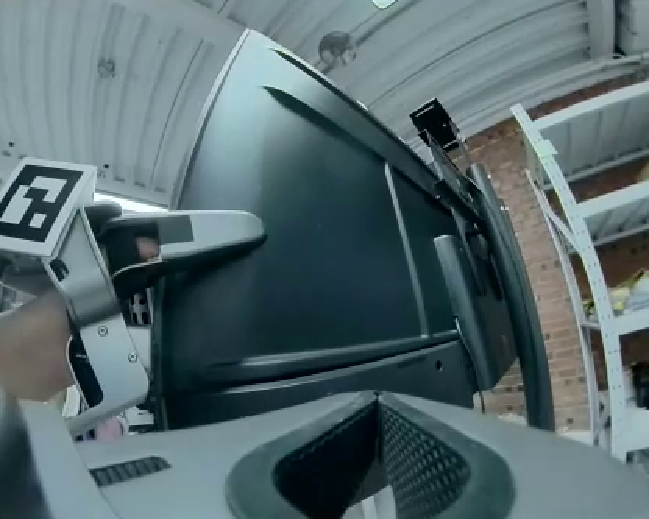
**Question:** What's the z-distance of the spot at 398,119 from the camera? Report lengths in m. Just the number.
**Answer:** 1.822

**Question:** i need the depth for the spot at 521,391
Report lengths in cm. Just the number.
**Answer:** 93.7

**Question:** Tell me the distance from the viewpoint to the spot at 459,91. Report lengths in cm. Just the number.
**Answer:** 147.7

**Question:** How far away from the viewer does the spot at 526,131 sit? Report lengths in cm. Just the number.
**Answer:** 68.5

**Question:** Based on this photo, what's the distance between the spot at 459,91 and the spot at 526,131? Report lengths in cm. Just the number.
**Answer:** 116.5

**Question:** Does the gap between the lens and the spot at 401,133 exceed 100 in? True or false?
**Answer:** False

